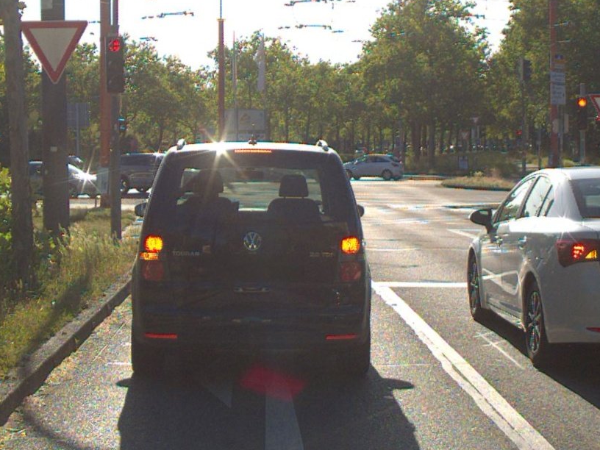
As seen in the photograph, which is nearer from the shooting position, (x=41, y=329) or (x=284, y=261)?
(x=284, y=261)

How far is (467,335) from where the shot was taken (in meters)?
10.6

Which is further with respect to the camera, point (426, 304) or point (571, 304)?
point (426, 304)

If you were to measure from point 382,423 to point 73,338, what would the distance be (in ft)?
10.4

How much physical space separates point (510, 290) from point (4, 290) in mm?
4520

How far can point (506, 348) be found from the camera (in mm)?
9888

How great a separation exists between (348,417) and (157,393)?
134 centimetres

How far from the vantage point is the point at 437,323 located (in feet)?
37.2

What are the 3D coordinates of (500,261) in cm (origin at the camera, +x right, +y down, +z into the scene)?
(176, 30, 1056)

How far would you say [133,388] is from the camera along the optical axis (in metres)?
8.12

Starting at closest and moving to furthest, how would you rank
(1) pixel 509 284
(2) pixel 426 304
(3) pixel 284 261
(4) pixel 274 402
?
(4) pixel 274 402 → (3) pixel 284 261 → (1) pixel 509 284 → (2) pixel 426 304

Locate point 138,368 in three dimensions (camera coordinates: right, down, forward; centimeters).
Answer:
(-119, 100, 874)

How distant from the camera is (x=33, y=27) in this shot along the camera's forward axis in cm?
1420

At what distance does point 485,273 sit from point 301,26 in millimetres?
25958

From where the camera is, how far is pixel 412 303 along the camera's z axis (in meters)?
12.8

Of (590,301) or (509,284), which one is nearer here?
(590,301)

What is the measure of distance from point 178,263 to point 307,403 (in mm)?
1252

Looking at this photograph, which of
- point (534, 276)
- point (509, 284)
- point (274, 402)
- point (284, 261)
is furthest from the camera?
point (509, 284)

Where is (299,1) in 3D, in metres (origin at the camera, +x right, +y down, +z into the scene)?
(-0.01, -5.47, 30.23)

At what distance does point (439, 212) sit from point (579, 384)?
27266 mm

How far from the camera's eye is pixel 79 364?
29.0 ft

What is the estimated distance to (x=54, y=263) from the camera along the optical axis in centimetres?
1258

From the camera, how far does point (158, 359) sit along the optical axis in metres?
8.41
